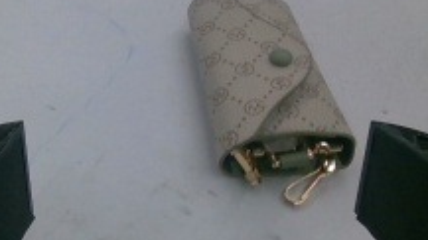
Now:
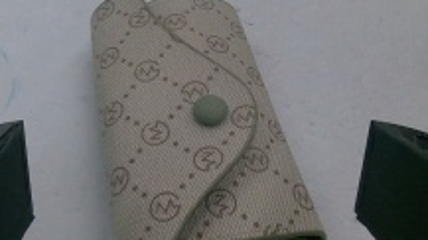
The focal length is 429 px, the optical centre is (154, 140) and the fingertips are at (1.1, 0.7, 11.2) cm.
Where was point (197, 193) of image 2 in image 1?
[275, 100]
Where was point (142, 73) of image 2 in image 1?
[233, 36]
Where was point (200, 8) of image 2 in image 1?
[267, 3]
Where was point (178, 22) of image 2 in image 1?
[254, 9]
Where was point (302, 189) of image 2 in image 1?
[339, 112]
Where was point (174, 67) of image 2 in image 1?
[255, 33]
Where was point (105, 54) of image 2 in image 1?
[204, 26]
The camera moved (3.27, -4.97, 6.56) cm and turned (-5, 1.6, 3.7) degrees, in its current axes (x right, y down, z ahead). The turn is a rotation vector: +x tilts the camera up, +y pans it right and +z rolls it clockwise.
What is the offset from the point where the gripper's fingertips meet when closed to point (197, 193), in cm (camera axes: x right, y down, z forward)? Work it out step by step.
In image 1: (275, 100)
Lens distortion: small
Corrected for the turn = (275, 100) rotated by (5, -1.6, -3.7) degrees = (260, 55)
Parallax in y = 55 - 193 = -138 px
Pixels from centre = 55 - 140 = -85 px
Depth = (focal length * move down - pixels from centre * move ahead) / parallax = (429 * (-4.97) - (-85) * 6.56) / (-138) = (-2132.13 - (-557.6)) / (-138) = -1574.53 / (-138) = 11.4 cm
Right of the camera = (x - centre x) * depth / focal length = (197 - 154) * 11.4 / 429 = 1.1 cm
Down from the camera = (y - centre y) * depth / focal length = (193 - 140) * 11.4 / 429 = 1.4 cm
From the fingertips = (right, down, depth) - fingertips = (1.1, 1.4, 11.4) - (1.1, 0.7, 11.2) = (0.0, 0.7, 0.2) cm
Between the fingers? yes
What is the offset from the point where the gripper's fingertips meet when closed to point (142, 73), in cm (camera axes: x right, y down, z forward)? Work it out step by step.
In image 1: (233, 36)
Lens distortion: small
Corrected for the turn = (233, 36) rotated by (5, -1.6, -3.7) degrees = (214, -9)
Parallax in y = -9 - 73 = -82 px
Pixels from centre = -9 - 140 = -149 px
Depth = (focal length * move down - pixels from centre * move ahead) / parallax = (429 * (-4.97) - (-149) * 6.56) / (-82) = (-2132.13 - (-977.44)) / (-82) = -1154.69 / (-82) = 14.1 cm
Right of the camera = (x - centre x) * depth / focal length = (142 - 154) * 14.1 / 429 = -0.4 cm
Down from the camera = (y - centre y) * depth / focal length = (73 - 140) * 14.1 / 429 = -2.2 cm
From the fingertips = (right, down, depth) - fingertips = (-0.4, -2.2, 14.1) - (1.1, 0.7, 11.2) = (-1.5, -2.9, 2.9) cm
Between the fingers? no
